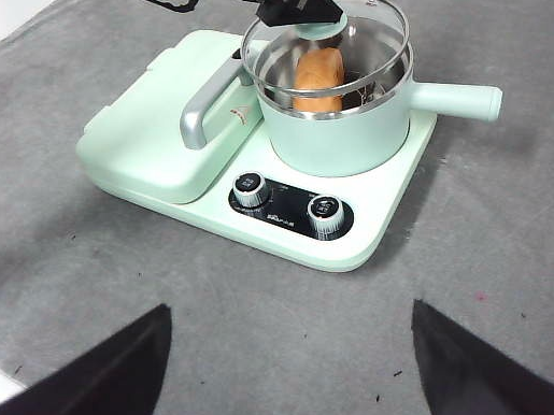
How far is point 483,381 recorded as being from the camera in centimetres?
8.4

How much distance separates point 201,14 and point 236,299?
575 mm

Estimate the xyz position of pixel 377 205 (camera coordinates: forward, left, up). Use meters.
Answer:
(0.461, -0.096, 0.002)

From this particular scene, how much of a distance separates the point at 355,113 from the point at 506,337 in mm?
234

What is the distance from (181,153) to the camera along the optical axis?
1.661 feet

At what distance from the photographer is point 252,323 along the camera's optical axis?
468 mm

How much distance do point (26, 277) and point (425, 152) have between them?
476 mm

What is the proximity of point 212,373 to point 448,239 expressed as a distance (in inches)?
10.35

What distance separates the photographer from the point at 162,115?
1.809 feet

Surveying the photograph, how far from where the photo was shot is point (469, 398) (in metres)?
0.090

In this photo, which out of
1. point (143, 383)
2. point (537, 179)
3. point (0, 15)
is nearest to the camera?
point (143, 383)

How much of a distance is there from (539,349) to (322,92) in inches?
11.39

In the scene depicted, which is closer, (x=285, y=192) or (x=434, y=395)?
(x=434, y=395)

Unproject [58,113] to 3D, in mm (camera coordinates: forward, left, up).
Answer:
(741, 328, 142)

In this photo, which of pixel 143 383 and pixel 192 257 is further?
pixel 192 257

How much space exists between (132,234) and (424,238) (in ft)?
1.066

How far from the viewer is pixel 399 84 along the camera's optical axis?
1.422ft

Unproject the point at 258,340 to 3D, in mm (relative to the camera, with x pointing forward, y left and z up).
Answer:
(456, 17, -124)

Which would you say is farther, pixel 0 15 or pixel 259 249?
pixel 0 15

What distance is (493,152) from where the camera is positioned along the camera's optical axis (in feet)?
1.791

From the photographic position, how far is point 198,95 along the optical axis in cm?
50.2

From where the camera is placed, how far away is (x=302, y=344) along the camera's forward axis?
1.460ft

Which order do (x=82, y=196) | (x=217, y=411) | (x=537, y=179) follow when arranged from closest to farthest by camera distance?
1. (x=217, y=411)
2. (x=537, y=179)
3. (x=82, y=196)
